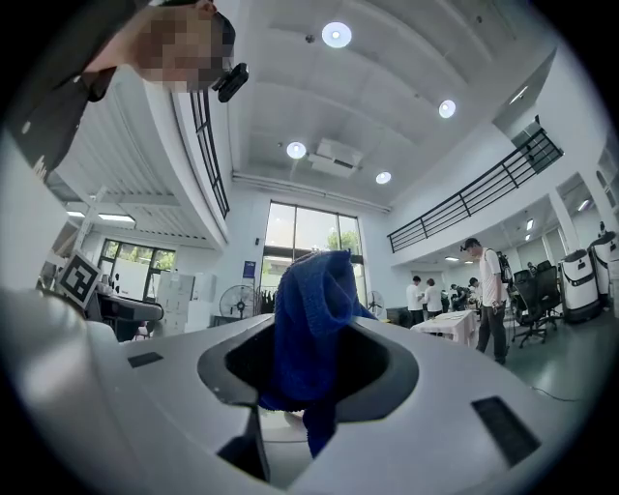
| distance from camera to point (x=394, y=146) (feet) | 13 |
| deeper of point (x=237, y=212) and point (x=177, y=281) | point (x=237, y=212) |
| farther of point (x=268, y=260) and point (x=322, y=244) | point (x=322, y=244) |
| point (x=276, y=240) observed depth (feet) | 14 |
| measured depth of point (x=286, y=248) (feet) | 14 |
